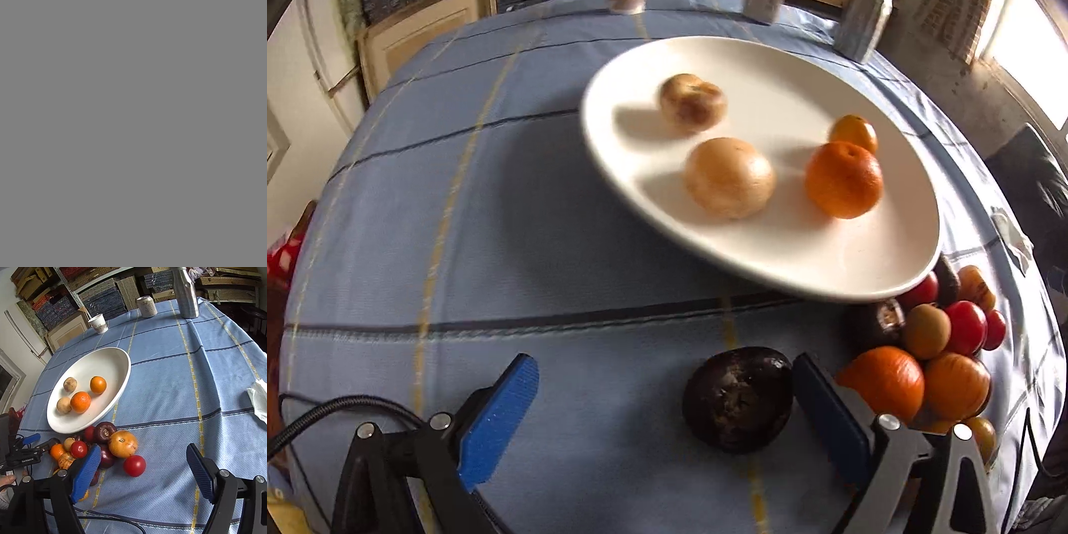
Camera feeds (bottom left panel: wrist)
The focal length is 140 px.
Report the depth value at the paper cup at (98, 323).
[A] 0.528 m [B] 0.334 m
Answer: A
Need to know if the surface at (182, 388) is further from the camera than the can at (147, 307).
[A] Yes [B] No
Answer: B
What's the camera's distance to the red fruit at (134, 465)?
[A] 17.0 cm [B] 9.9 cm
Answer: A
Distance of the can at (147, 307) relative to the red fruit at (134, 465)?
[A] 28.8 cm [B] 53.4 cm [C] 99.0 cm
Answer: B
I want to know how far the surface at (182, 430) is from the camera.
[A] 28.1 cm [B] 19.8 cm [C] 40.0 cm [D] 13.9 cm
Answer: B
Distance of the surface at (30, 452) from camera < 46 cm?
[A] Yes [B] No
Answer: A
